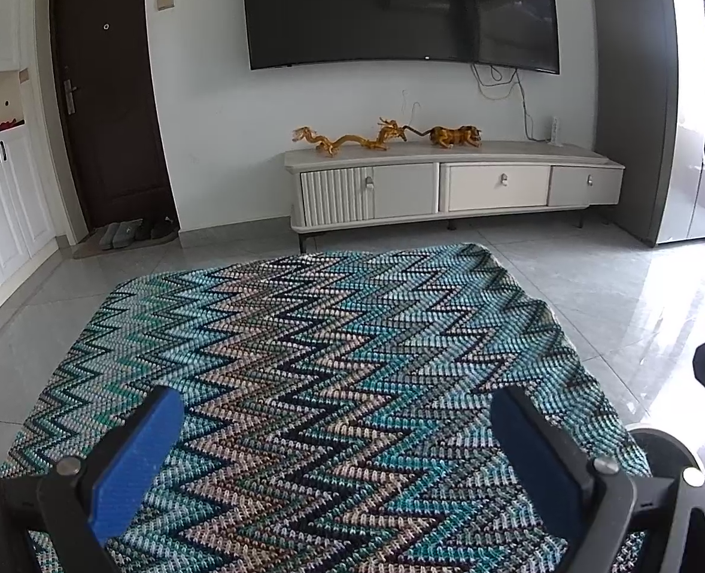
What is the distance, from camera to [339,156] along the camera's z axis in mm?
1456

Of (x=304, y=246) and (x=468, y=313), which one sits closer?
(x=468, y=313)

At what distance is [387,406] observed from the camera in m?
0.302

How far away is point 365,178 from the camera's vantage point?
145.6 cm

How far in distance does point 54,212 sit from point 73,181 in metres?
0.264

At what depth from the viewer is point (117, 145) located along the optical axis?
1939 mm

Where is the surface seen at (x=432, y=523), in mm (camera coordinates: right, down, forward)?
(56, 159, 207)

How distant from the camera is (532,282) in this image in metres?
1.324

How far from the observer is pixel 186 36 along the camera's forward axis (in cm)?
125.8

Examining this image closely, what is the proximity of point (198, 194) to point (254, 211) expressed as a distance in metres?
0.294

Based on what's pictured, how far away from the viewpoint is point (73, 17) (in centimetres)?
140.0

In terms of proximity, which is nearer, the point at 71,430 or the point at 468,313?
the point at 71,430

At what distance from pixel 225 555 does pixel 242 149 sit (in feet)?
5.490

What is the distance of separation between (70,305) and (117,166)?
1118 millimetres

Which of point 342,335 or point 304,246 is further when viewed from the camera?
point 304,246

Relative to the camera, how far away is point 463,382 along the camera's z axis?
317mm

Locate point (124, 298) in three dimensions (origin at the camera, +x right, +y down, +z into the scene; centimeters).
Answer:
(-33.9, 1.9, 47.2)
